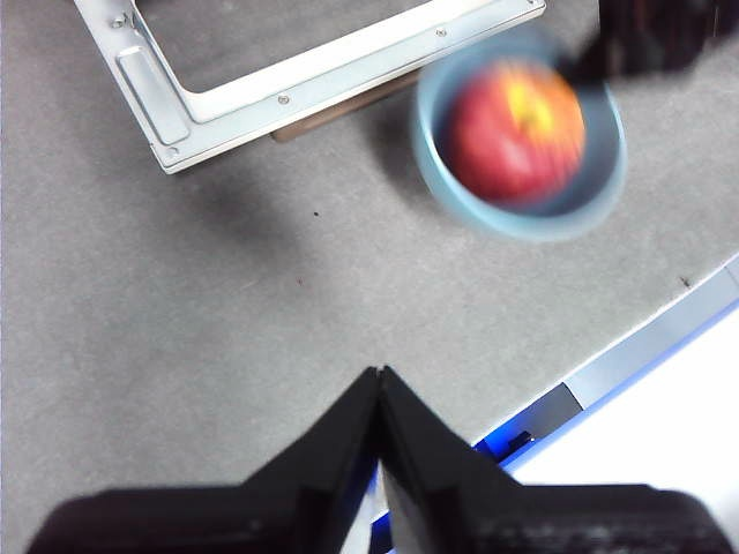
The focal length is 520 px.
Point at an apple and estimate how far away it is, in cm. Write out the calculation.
Position in the image: (514, 147)
Edge pixels: (447, 132), (584, 132)
Span in pixels = 584 - 447 = 137 px
Physical span: about 8.4 cm
Depth = focal length * physical span / span in pixels = 520 * 8.4 / 137 = 31.9 cm
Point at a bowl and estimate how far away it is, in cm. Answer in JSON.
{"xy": [566, 216], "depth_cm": 31.6}
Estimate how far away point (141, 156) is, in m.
0.354
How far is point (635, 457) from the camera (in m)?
0.354
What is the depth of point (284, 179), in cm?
36.3
